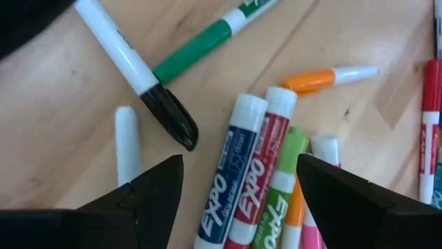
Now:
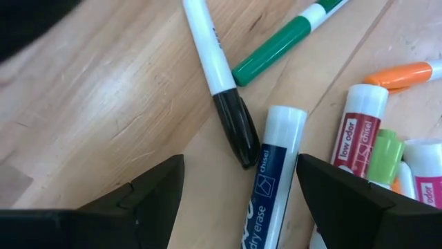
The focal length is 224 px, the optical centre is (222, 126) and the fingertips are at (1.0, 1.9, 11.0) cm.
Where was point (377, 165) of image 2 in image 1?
[286, 158]
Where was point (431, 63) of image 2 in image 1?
[336, 71]
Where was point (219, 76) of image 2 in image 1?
[137, 75]
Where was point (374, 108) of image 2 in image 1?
[284, 110]
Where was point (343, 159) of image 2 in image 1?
[256, 153]
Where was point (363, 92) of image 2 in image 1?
[277, 95]
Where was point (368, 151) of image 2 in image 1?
[277, 146]
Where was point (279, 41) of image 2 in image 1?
[200, 42]
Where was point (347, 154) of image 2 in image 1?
[260, 149]
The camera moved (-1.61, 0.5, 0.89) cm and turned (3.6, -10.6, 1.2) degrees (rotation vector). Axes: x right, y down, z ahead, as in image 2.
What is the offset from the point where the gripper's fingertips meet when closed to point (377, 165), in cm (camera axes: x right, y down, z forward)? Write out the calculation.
Same point in image 1: (286, 158)
Lens distortion: small
Corrected for the turn = (286, 158) rotated by (-3.6, 10.6, -1.2) degrees = (336, 174)
Disparity in x = 336 - 377 = -41 px
Pixels from centre = 336 - 222 = 114 px
Depth = (focal length * move right - pixels from centre * move ahead) / disparity = (224 * (-1.61) - 114 * 0.89) / (-41) = (-360.64 - 101.46) / (-41) = -462.1 / (-41) = 11.3 cm
Right of the camera = (x - centre x) * depth / focal length = (377 - 222) * 11.3 / 224 = 7.8 cm
Down from the camera = (y - centre y) * depth / focal length = (165 - 126) * 11.3 / 224 = 2.0 cm
Offset = (right, down, depth) - fingertips = (7.8, 2.0, 11.3) - (1.0, 1.9, 11.0) = (6.8, 0.1, 0.3) cm
Between the fingers? no
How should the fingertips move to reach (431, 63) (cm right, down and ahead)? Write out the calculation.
Same point in image 1: (336, 71)
Lens distortion: small
Corrected for the turn = (336, 71) rotated by (-3.6, 10.6, -1.2) degrees = (391, 77)
Disparity in x = 391 - 431 = -40 px
Pixels from centre = 391 - 222 = 169 px
Depth = (focal length * move right - pixels from centre * move ahead) / disparity = (224 * (-1.61) - 169 * 0.89) / (-40) = (-360.64 - 150.41) / (-40) = -511.05 / (-40) = 12.8 cm
Right of the camera ≈ 12.1 cm
Down from the camera ≈ -3.6 cm
Offset = (right, down, depth) - fingertips = (12.1, -3.6, 12.8) - (1.0, 1.9, 11.0) = (11.1, -5.5, 1.8) cm
Between the fingers? no
